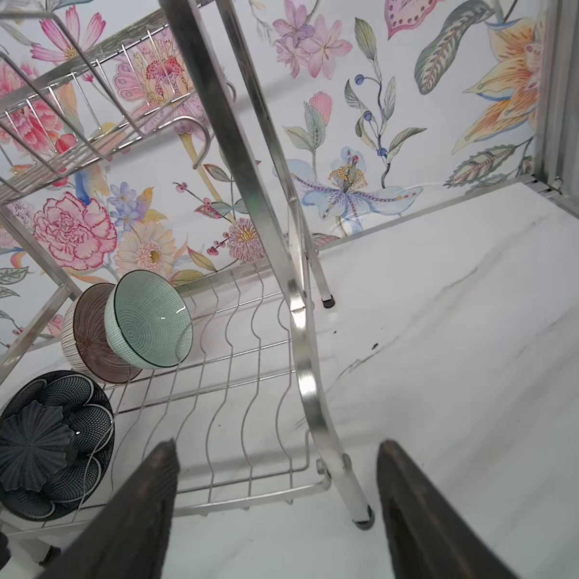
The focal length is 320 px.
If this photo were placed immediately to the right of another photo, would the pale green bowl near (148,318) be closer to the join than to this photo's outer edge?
yes
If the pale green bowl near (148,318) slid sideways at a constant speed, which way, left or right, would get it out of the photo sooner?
left
